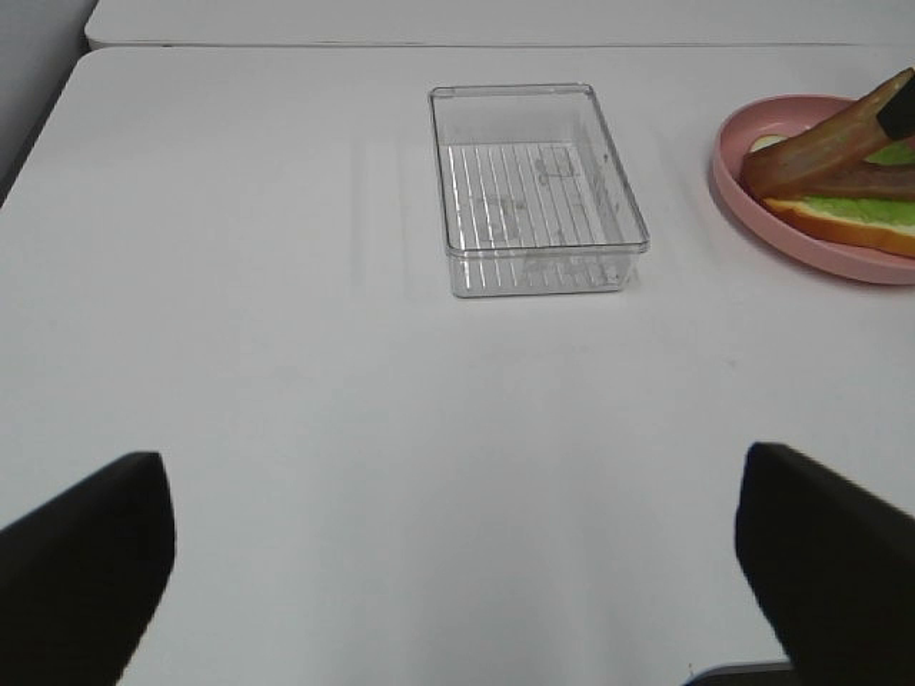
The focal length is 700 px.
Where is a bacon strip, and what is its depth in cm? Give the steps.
Pixel: (779, 170)
Endpoints: (825, 121), (850, 166)
Size in the image = √((850 − 825)² + (166 − 121)²) = 51 px
Physical size ≈ 3.6 cm
Distance = focal length × physical size / size in the image = 700 × 3.6 / 51 = 49.4 cm
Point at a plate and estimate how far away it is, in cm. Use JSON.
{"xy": [787, 115], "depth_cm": 60.3}
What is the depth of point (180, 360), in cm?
43.9
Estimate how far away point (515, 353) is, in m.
0.45
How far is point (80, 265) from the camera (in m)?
0.49
